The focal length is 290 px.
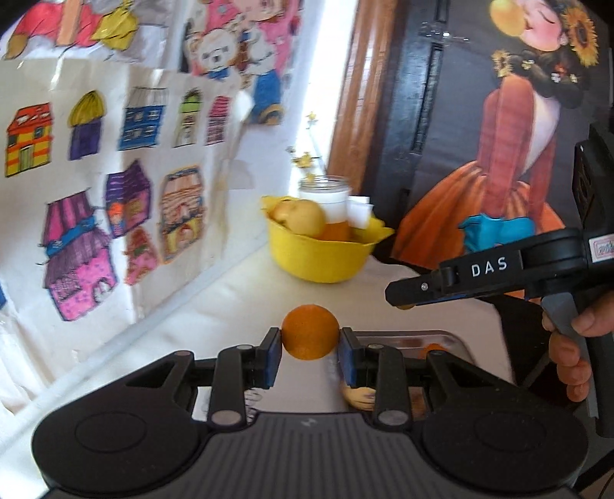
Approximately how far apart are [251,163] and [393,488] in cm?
44.0

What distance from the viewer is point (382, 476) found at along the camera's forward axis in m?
0.041

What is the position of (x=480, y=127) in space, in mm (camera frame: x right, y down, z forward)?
(444, -358, 579)

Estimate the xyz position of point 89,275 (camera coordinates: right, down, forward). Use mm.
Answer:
(-200, 9, 203)

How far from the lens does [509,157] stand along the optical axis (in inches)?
22.96

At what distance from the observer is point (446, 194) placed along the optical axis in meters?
0.686

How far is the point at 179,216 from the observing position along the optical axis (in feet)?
0.980

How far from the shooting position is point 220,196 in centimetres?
36.5

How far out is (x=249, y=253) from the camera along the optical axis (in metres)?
0.501

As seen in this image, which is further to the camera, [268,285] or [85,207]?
[268,285]

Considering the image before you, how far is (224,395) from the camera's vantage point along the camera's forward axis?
0.069m

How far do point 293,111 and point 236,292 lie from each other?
335mm

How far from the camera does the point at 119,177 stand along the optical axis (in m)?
0.202

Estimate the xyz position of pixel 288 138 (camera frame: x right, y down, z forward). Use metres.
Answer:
(-0.039, -0.232, 0.482)

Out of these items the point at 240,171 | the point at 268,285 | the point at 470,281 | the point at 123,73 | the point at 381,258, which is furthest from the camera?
the point at 381,258

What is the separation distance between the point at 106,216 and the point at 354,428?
0.836 ft

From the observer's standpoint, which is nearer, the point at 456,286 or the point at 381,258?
the point at 456,286

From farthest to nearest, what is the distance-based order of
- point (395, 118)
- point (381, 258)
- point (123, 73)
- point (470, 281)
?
point (381, 258), point (395, 118), point (123, 73), point (470, 281)

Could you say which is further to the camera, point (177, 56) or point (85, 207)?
point (177, 56)

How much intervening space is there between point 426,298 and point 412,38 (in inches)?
28.75

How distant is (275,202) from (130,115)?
0.320m

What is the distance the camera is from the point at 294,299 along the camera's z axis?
0.418 meters

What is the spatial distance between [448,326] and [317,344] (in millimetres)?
366
